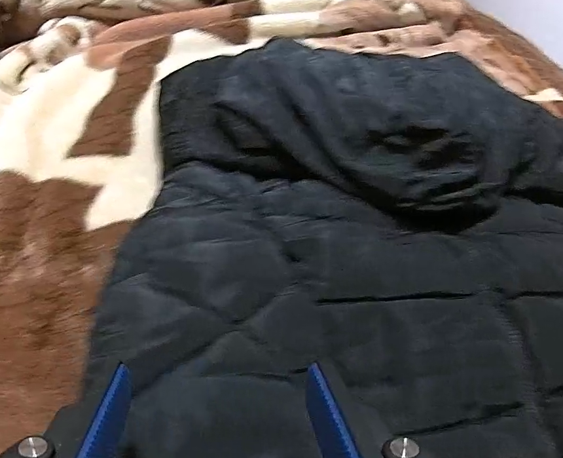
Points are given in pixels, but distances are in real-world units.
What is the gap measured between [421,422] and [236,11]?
0.706 meters

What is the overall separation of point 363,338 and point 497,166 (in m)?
0.222

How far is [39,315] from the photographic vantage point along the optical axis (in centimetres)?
21.1

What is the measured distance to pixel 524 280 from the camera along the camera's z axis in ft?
0.878

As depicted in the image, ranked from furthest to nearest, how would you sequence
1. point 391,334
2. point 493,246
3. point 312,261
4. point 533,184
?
point 533,184, point 493,246, point 312,261, point 391,334

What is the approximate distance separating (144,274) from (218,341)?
0.177ft

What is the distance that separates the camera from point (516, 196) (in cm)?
35.5

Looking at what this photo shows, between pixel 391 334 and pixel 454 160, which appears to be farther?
pixel 454 160

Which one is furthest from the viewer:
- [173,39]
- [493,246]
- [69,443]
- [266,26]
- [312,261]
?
[266,26]

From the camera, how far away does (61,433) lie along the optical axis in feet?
0.225

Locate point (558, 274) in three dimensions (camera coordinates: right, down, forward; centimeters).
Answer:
(23.1, 3.1, 27.4)

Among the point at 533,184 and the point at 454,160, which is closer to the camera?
the point at 454,160

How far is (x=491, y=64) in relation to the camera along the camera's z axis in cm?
73.7

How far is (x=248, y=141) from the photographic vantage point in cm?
32.4

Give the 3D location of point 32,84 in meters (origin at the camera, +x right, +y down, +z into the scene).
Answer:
(-0.334, -0.211, 0.456)

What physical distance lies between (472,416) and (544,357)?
3.11 inches

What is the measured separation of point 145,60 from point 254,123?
0.998ft

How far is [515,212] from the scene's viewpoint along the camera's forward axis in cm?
33.3

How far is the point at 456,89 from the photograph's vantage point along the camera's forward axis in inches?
13.23

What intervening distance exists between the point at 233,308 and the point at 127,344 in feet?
0.182

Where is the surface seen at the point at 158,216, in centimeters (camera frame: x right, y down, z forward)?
(-7.5, -0.8, 23.9)

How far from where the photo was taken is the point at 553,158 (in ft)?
1.215

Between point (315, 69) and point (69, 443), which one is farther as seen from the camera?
point (315, 69)
